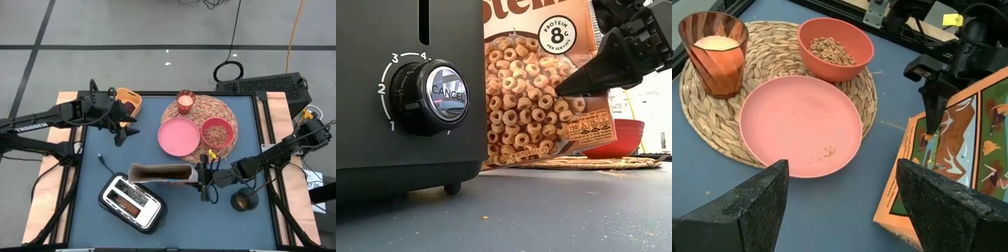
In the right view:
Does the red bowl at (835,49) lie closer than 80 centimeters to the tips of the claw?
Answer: Yep.
